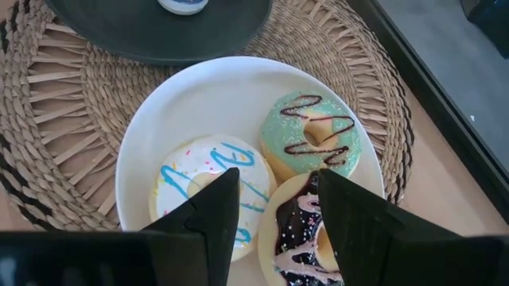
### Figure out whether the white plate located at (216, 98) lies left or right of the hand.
left

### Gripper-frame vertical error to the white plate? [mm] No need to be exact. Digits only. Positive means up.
14

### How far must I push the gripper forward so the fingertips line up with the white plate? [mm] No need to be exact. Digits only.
119

